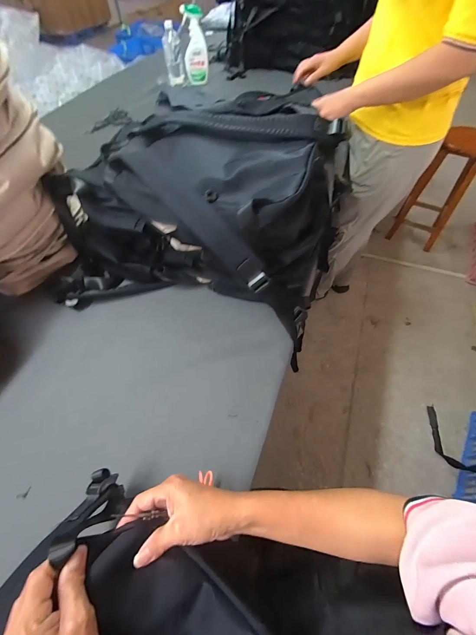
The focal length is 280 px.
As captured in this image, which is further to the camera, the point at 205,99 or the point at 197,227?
the point at 205,99

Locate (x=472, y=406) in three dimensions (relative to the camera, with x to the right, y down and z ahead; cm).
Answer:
(110.8, 42.0, 130.2)

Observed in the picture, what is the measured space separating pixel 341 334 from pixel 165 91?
1.503 meters

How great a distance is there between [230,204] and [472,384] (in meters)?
1.588

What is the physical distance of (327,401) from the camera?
51.88 inches

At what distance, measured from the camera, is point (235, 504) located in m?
0.296

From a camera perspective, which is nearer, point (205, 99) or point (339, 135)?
point (339, 135)

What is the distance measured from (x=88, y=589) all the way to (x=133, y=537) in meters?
0.049

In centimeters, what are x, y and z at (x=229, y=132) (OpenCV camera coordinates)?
(-1.5, -33.5, 50.0)

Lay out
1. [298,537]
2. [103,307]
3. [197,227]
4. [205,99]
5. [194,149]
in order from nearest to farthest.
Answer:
[298,537] → [197,227] → [194,149] → [103,307] → [205,99]

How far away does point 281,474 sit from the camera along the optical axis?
1139 millimetres

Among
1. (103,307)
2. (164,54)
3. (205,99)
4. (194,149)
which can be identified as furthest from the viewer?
(164,54)

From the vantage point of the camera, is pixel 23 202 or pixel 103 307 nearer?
pixel 23 202

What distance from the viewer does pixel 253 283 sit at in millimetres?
431

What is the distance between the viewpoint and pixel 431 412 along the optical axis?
1289mm

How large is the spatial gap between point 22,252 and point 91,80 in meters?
1.554

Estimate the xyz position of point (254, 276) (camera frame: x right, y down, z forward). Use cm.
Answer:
(2.6, -6.4, 43.0)

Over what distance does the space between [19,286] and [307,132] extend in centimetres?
68.5

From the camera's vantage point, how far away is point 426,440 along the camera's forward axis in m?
1.211

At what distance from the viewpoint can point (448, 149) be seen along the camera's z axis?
157.5cm

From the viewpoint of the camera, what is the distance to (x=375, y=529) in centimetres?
28.2

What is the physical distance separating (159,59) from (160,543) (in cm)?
194.7

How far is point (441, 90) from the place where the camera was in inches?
30.71
